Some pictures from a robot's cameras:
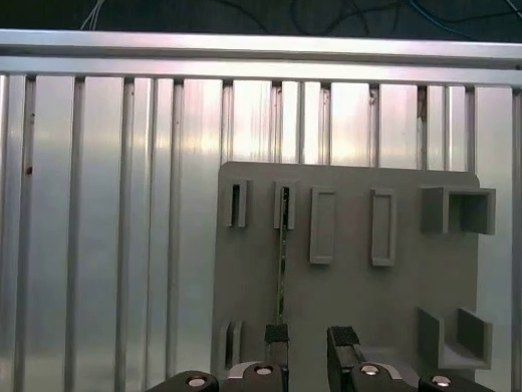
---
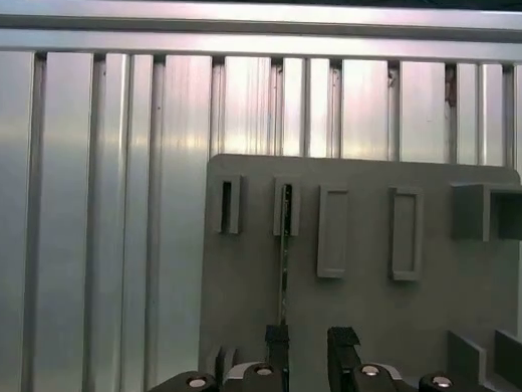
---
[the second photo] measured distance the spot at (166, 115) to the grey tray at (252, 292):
13 cm.
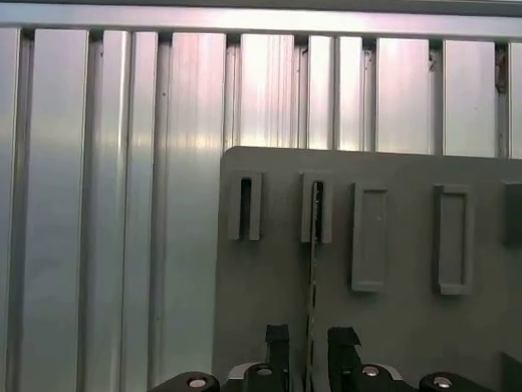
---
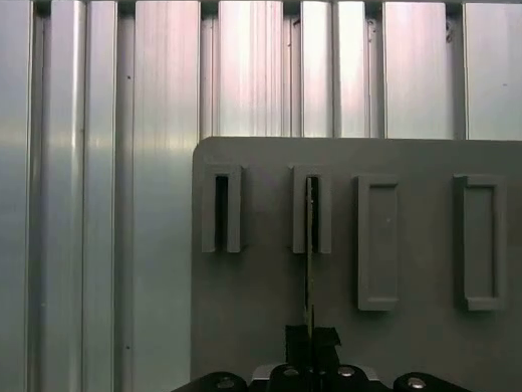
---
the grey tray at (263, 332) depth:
18 cm.
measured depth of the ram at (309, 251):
16 cm.
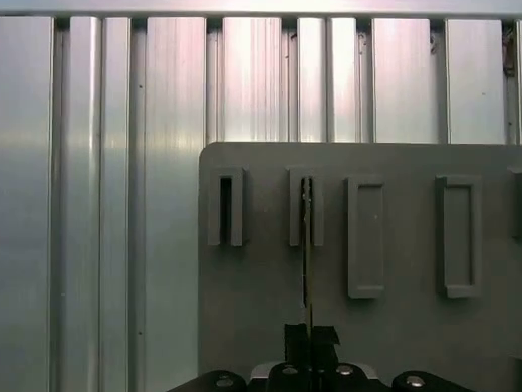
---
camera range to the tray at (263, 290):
20 cm.
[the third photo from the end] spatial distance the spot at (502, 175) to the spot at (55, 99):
26 cm.
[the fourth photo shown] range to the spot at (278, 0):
19 cm.
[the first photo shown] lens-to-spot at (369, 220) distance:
31 cm.
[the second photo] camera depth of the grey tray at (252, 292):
26 cm.
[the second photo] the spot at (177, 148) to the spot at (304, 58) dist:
11 cm.
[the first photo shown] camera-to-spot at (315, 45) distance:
32 cm.
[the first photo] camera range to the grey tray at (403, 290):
31 cm.
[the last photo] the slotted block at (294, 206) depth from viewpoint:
19 cm.
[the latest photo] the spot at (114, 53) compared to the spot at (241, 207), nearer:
The spot at (241, 207).
